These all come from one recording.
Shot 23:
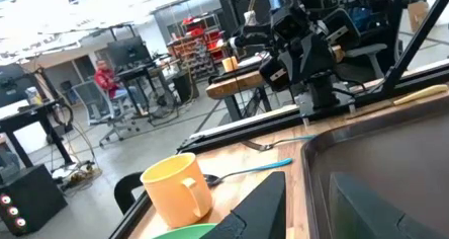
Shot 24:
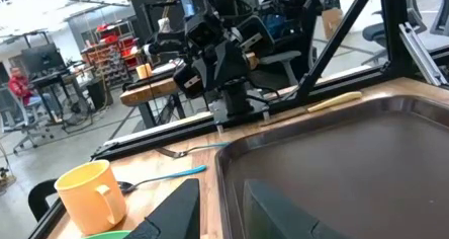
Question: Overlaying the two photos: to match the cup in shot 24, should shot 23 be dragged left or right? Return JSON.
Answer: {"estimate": "left"}

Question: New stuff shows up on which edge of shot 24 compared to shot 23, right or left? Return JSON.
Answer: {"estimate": "right"}

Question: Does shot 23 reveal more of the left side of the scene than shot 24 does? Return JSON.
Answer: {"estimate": "yes"}

